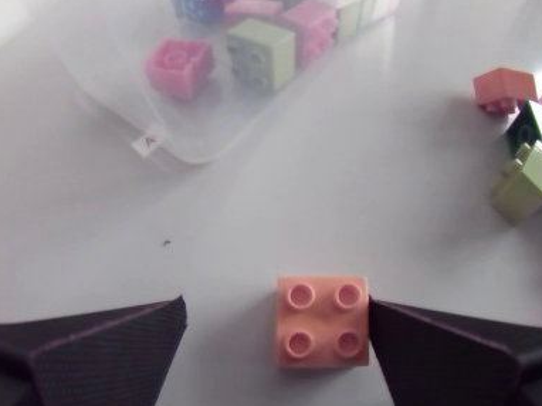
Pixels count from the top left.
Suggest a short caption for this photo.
Gripper at an orange toy brick
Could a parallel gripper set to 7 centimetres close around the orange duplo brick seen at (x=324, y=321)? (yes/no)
yes
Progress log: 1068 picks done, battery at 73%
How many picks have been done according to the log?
The log says 1068 picks have been done.
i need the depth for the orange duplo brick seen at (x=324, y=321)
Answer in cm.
Looking through the camera, the orange duplo brick seen at (x=324, y=321) is about 10.1 centimetres away.
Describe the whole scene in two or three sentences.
A gripper with two dark fingers is positioned around an orange toy brick with four studs on a pale surface. Behind it is a translucent container holding pink, green and other colored bricks. More bricks in orange and shades of green lie at the right edge.
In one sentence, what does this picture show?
It shows dark gripper fingers on either side of an orange building brick, with more colorful bricks lying nearby and in a clear container.
